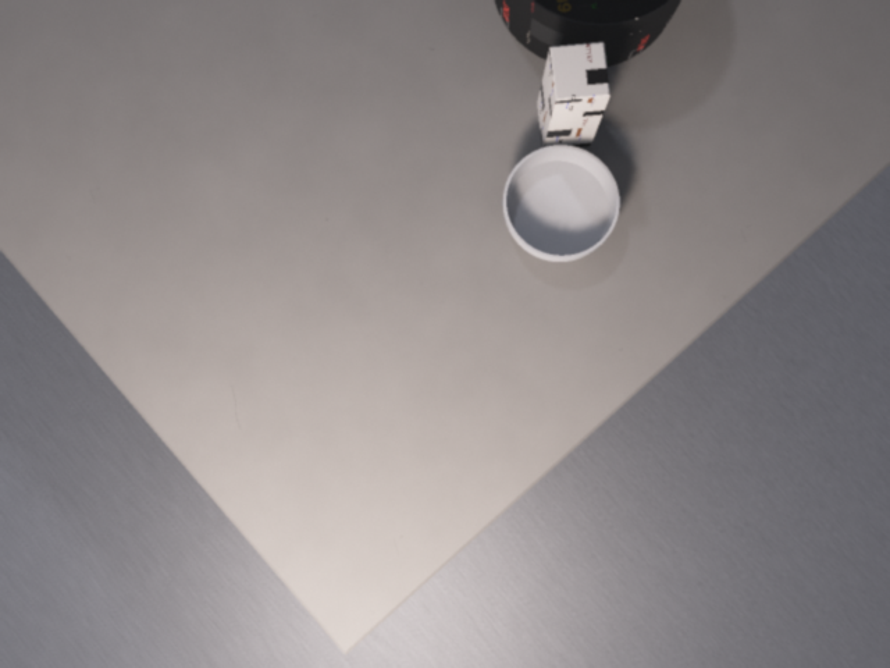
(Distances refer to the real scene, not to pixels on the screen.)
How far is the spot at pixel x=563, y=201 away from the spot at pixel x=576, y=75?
11.5 cm.
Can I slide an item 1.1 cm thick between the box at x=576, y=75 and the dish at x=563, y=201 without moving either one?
No.
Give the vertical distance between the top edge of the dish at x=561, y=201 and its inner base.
2.2 cm.
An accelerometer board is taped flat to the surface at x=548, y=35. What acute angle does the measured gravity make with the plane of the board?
1°.
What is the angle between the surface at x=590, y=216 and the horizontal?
0°.
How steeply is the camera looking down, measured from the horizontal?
82°.
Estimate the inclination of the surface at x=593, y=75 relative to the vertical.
90°.
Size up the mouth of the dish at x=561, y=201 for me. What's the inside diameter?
7.5 cm.
